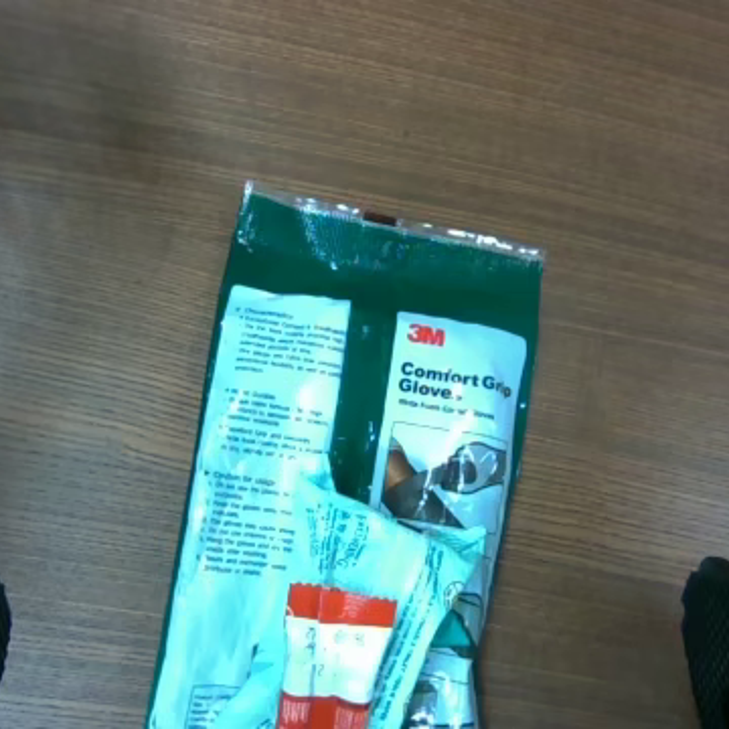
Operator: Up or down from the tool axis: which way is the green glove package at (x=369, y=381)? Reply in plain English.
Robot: Shift down.
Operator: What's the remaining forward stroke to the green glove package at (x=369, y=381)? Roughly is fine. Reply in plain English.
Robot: Looks like 169 millimetres.
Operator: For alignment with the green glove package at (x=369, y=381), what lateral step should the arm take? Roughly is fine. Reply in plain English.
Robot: Close to 7 millimetres to the right.
